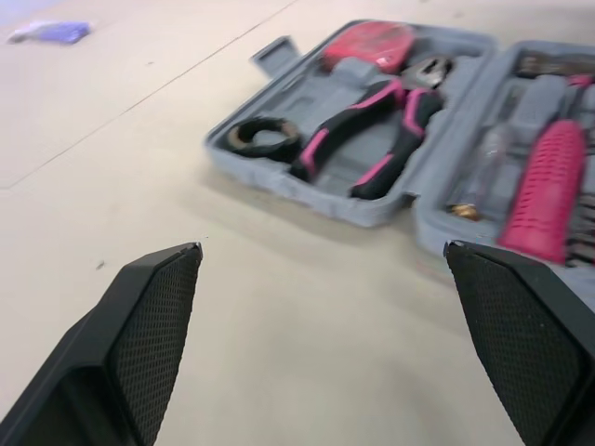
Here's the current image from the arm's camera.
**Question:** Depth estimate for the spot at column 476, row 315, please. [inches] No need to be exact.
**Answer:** 3 inches

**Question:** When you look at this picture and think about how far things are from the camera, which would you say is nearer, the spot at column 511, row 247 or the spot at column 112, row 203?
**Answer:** the spot at column 511, row 247

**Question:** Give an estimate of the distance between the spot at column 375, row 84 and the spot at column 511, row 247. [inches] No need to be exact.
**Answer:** 6 inches

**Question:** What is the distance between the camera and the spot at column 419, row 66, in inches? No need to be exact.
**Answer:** 10 inches

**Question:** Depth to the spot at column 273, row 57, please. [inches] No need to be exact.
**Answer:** 10 inches

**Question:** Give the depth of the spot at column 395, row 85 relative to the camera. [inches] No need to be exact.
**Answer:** 9 inches

